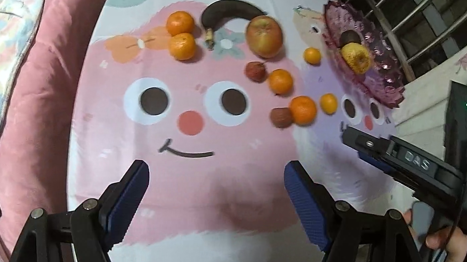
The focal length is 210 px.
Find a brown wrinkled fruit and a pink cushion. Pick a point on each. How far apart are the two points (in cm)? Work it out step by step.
Brown wrinkled fruit: pixel (281, 117), depth ≈ 27.5 cm
Pink cushion: pixel (46, 70), depth ≈ 37.5 cm
Gap across the image ≈ 52.2 cm
Depth gap = 37.5 − 27.5 = 10.0 cm
Straight-line distance = √(gap across the image² + depth gap²) = √(52.2² + 10.0²) = 53.1 cm
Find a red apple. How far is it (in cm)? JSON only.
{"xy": [264, 36], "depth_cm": 28.8}
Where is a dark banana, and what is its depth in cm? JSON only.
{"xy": [229, 12], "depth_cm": 33.2}
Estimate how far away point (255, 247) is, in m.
0.23
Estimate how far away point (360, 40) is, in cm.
35.7
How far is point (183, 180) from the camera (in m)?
0.24
